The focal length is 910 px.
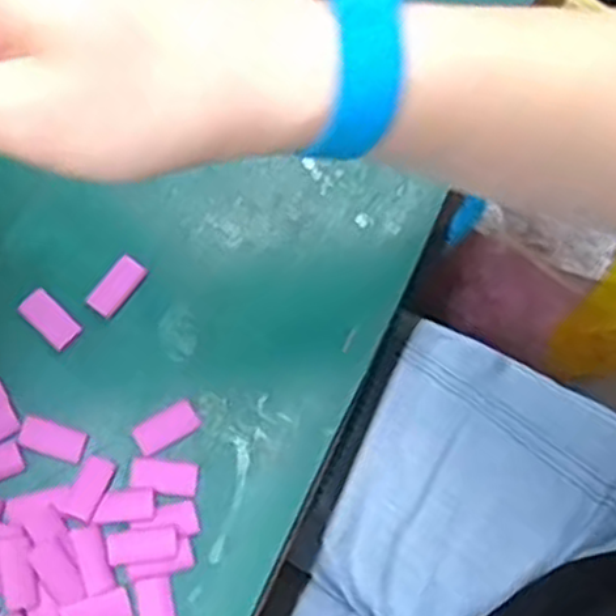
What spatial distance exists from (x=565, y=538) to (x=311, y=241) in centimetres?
24.1

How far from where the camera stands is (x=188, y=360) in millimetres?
355

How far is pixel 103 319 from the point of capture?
35.4cm

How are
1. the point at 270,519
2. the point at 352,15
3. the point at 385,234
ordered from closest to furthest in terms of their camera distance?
the point at 352,15
the point at 270,519
the point at 385,234

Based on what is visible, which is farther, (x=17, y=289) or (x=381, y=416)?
(x=381, y=416)

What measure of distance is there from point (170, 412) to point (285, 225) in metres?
0.093

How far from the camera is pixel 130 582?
322mm

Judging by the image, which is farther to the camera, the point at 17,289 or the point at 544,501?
the point at 544,501

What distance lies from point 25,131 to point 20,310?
0.148 metres

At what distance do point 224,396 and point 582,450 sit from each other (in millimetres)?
256

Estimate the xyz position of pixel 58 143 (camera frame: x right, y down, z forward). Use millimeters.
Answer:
(-62, -41, 220)

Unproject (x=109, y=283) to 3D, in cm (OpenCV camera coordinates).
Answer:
(-8.0, -1.0, 35.7)

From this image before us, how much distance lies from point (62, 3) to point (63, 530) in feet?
0.636

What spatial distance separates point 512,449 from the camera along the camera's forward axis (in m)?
0.515

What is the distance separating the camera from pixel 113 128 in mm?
220

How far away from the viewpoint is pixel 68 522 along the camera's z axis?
1.064ft

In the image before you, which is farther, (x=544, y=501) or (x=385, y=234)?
(x=544, y=501)

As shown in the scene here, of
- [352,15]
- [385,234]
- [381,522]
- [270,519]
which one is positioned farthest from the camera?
[381,522]

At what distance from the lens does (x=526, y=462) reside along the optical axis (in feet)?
1.687

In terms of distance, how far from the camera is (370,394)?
20.29 inches

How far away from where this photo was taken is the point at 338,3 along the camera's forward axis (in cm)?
24.9

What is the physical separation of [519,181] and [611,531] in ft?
0.893

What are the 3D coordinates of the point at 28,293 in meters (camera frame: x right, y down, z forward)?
(-0.112, -0.006, 0.353)
